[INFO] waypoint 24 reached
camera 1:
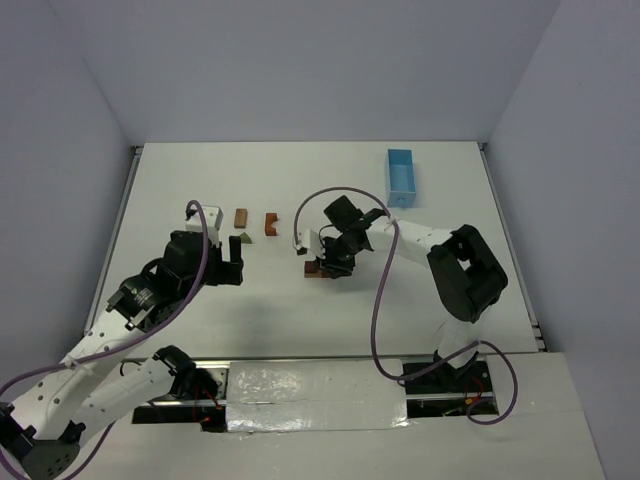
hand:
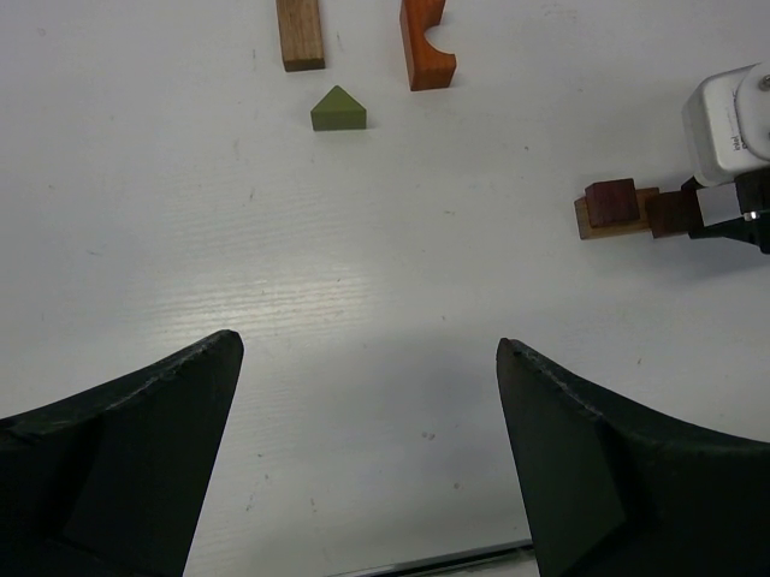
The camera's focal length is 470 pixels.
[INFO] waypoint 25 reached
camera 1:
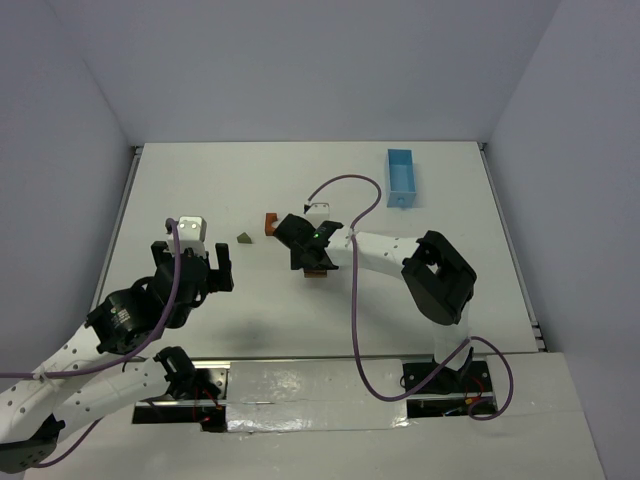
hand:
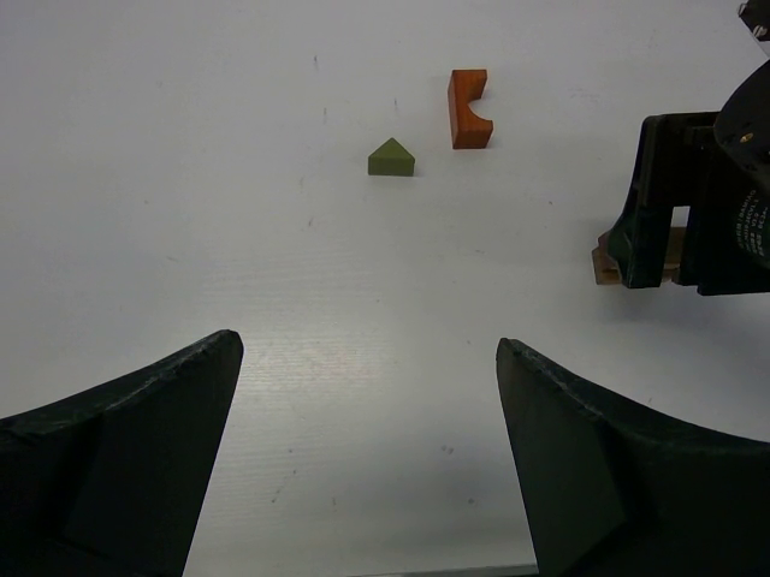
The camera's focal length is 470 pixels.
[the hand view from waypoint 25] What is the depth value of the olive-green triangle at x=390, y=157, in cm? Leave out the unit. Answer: 38.1
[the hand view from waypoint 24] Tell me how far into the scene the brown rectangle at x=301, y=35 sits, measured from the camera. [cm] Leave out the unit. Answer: 33.5
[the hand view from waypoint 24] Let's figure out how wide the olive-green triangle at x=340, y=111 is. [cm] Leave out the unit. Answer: 3.5
